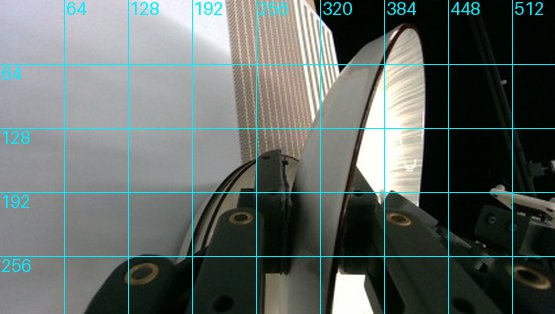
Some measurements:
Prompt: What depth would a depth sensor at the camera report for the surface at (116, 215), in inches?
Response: approximately 5.5 inches

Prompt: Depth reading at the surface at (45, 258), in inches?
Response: approximately 4.4 inches

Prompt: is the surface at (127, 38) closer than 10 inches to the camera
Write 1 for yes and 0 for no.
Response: 1

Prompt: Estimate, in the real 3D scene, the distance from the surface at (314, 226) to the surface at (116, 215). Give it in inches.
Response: approximately 4.4 inches

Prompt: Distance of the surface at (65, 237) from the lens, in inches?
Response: approximately 4.7 inches

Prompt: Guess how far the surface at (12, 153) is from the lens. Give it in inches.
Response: approximately 4.4 inches

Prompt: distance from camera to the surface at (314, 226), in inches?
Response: approximately 2.9 inches

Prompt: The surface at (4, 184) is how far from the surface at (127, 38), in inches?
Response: approximately 3.9 inches

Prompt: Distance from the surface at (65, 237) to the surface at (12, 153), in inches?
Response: approximately 1.5 inches

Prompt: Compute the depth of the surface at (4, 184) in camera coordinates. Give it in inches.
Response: approximately 4.2 inches

